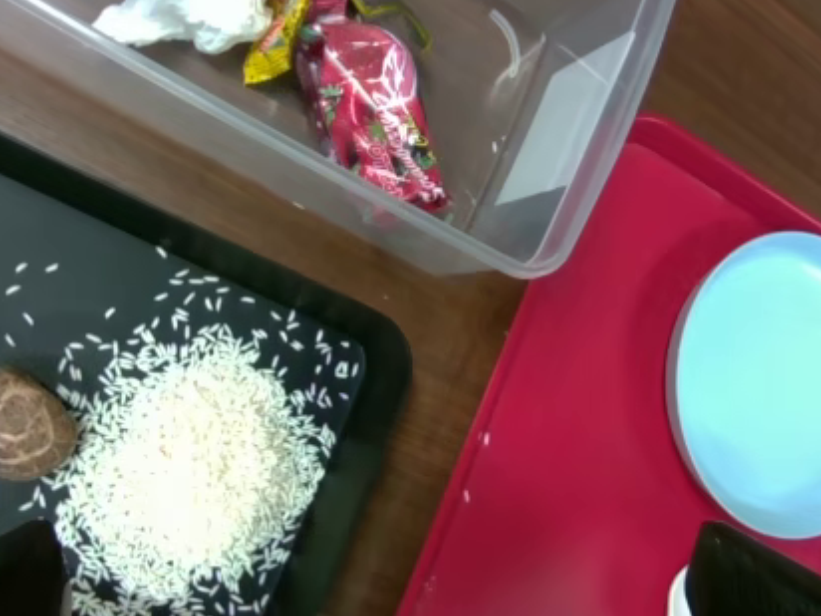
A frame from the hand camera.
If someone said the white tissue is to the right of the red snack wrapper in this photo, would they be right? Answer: no
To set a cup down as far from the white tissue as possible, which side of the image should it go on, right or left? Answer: right
